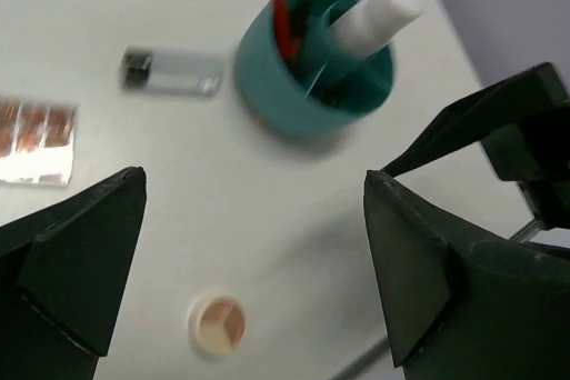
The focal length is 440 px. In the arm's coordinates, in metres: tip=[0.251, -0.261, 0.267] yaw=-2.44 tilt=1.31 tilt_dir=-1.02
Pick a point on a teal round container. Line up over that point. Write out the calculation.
Teal round container: at (335, 88)
Going straight down, the gripper lands at: (107, 251)
Error right in the picture ≈ 0.189 m
Error up in the picture ≈ 0.168 m
Picture right, in the arm's axes = (cos(yaw), sin(yaw)) = (cos(-2.44), sin(-2.44)) = (-0.764, -0.645)
Picture up, in the arm's axes = (-sin(yaw), cos(yaw)) = (0.645, -0.764)
Move = error right * picture right + error up * picture up = 0.189 * (-0.764, -0.645) + 0.168 * (0.645, -0.764) = (-0.036, -0.250) m
New position = tip + move = (0.251, -0.261) + (-0.036, -0.250) = (0.215, -0.511) m
Length of the move = sqrt((-0.036)^2 + (-0.250)^2) = 0.253 m
Lined up before moving (within 0.02 m)? 0.253 >= 0.02, so no
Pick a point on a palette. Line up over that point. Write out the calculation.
Palette: at (23, 146)
Going straight down, the gripper lands at: (107, 251)
Error right in the picture ≈ -0.077 m
Error up in the picture ≈ 0.077 m
Picture right, in the arm's axes = (cos(yaw), sin(yaw)) = (cos(-2.44), sin(-2.44)) = (-0.764, -0.645)
Picture up, in the arm's axes = (-sin(yaw), cos(yaw)) = (0.645, -0.764)
Move = error right * picture right + error up * picture up = -0.077 * (-0.764, -0.645) + 0.077 * (0.645, -0.764) = (0.108, -0.009) m
New position = tip + move = (0.251, -0.261) + (0.108, -0.009) = (0.359, -0.270) m
Length of the move = sqrt(0.108^2 + (-0.009)^2) = 0.108 m
Lined up before moving (within 0.02 m)? 0.108 >= 0.02, so no
